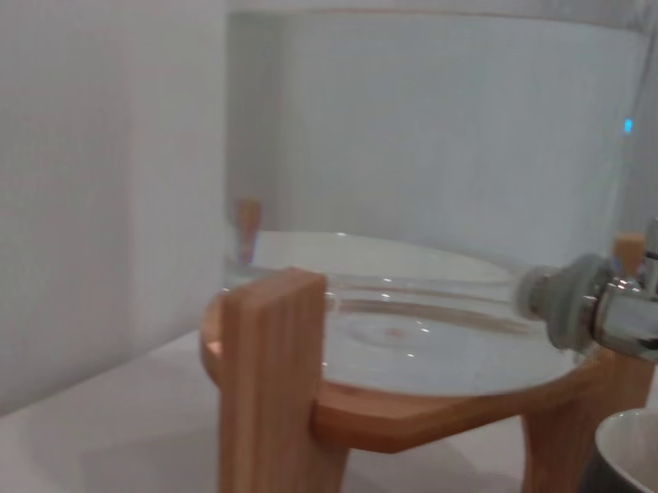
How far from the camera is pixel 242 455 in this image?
17.6 cm

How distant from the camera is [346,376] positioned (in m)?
0.202

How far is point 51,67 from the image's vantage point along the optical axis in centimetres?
34.8

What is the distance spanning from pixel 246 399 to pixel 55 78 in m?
0.259

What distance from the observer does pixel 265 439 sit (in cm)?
17.8

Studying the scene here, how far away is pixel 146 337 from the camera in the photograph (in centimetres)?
45.5

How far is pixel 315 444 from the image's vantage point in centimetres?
20.0

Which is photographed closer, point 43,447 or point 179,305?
point 43,447

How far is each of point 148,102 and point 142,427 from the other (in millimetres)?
204

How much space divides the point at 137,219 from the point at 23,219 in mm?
81

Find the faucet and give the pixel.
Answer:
(607, 309)

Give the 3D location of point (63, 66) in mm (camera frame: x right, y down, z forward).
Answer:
(-145, -102, 353)

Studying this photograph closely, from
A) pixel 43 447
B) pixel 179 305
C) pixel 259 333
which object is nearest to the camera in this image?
pixel 259 333

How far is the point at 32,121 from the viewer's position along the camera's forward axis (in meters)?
0.346

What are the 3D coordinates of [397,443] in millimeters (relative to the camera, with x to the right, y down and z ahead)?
(22, 58, 186)

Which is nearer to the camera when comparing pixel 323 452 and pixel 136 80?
pixel 323 452

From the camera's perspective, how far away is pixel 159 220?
0.441 metres

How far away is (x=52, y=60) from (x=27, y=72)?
1.7 cm
